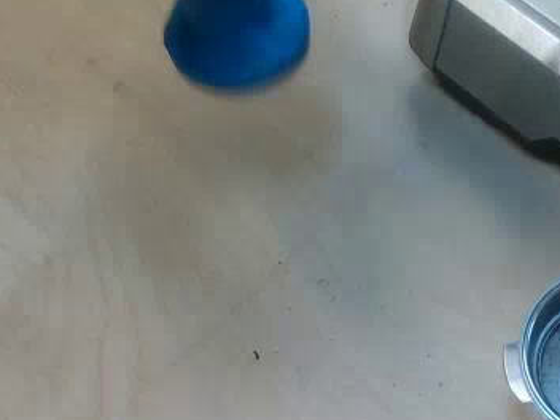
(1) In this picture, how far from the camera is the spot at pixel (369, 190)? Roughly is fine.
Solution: 41 cm
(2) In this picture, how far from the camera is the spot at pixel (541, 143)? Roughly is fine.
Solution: 42 cm
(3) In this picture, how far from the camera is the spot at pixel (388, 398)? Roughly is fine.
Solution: 36 cm
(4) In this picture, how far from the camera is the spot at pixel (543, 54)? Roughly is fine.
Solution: 37 cm
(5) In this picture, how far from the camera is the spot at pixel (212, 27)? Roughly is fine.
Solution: 33 cm
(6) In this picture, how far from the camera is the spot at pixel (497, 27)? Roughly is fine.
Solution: 38 cm
